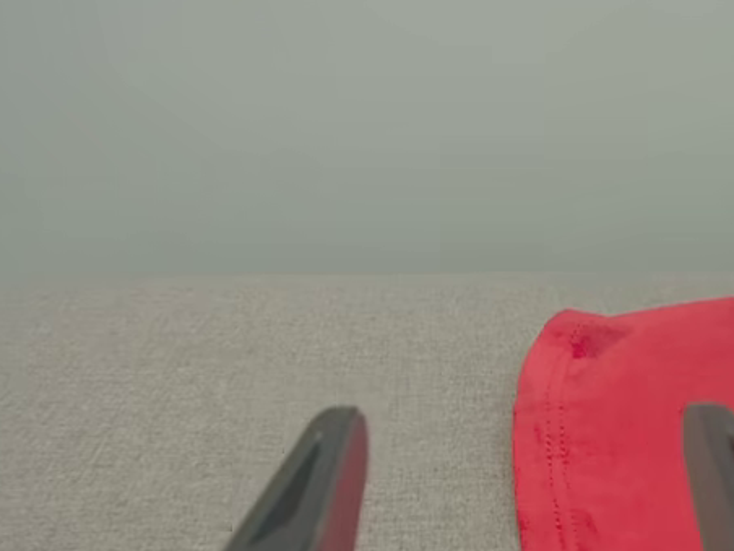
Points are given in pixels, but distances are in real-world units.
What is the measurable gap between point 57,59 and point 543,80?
373 millimetres

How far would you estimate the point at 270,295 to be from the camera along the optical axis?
40.9cm

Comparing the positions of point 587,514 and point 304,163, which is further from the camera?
point 304,163

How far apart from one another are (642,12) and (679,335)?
41.8 centimetres

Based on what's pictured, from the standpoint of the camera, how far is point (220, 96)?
2.237 ft

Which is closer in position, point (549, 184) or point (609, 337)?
point (609, 337)

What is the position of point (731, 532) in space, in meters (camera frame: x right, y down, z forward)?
(0.038, 0.027, 0.076)

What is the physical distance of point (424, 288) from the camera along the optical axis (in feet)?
1.324

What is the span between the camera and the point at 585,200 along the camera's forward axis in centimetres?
68.0

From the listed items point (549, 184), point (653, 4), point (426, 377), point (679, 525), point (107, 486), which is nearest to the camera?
point (679, 525)

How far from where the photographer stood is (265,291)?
0.413 meters

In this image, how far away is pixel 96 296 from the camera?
42.3 cm

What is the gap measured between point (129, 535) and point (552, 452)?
133 millimetres

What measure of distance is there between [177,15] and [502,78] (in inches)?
9.78

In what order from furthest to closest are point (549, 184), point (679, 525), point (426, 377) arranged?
1. point (549, 184)
2. point (426, 377)
3. point (679, 525)

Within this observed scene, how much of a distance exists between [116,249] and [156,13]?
203mm

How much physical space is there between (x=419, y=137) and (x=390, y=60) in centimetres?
6.3

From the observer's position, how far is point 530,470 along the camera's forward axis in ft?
0.805

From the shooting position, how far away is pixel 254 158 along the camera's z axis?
0.699 m

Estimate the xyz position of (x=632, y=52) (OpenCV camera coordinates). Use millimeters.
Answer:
(211, -179, 625)

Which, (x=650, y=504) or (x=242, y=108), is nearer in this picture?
(x=650, y=504)

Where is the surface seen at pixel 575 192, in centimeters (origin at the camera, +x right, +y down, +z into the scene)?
(18.0, -7.3, 67.9)

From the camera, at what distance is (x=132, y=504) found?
266 millimetres
